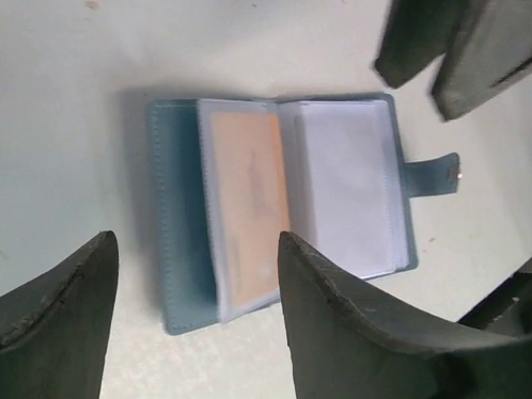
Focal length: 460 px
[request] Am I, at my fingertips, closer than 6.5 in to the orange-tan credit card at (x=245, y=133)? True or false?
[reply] true
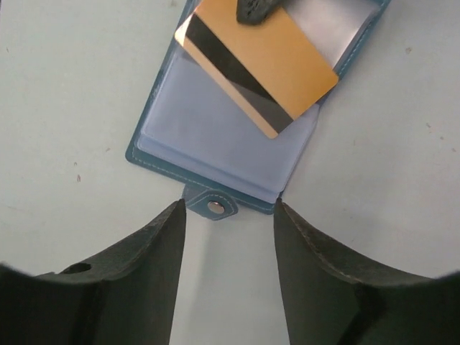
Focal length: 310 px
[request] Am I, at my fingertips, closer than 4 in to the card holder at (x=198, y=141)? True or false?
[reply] true
